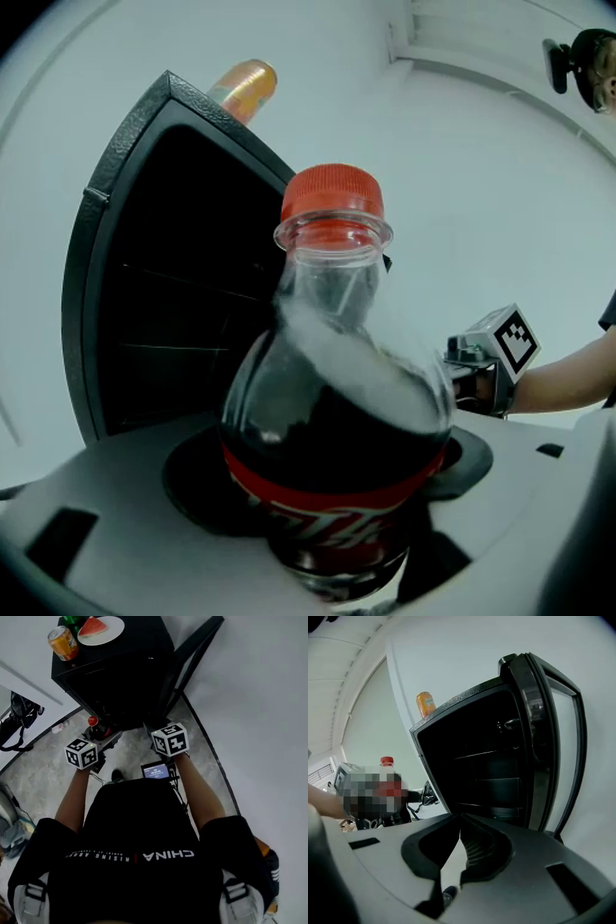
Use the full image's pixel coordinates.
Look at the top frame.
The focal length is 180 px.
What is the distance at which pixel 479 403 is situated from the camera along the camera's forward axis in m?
0.130

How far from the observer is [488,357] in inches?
4.95

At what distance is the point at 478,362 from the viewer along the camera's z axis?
131 mm

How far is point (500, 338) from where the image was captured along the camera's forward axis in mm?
118

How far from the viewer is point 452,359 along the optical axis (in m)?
0.177

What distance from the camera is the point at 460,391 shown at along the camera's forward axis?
137 mm

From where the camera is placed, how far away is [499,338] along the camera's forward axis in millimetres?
118
